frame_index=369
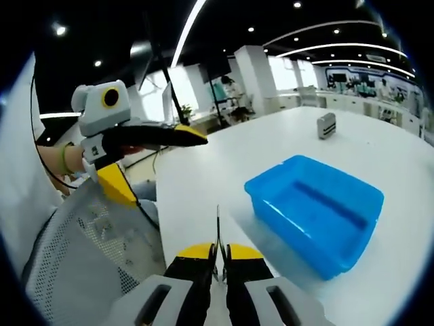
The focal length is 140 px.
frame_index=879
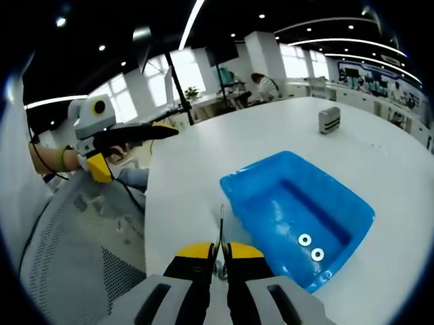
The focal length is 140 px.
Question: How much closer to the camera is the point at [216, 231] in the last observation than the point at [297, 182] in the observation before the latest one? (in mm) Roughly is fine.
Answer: 38

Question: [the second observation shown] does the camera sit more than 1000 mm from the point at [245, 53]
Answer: Yes.

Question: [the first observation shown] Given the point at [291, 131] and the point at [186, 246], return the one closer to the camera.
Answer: point at [186, 246]

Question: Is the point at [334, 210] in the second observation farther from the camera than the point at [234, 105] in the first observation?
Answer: No.

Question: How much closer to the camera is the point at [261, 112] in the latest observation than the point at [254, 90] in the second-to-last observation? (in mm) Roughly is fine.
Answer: 2749

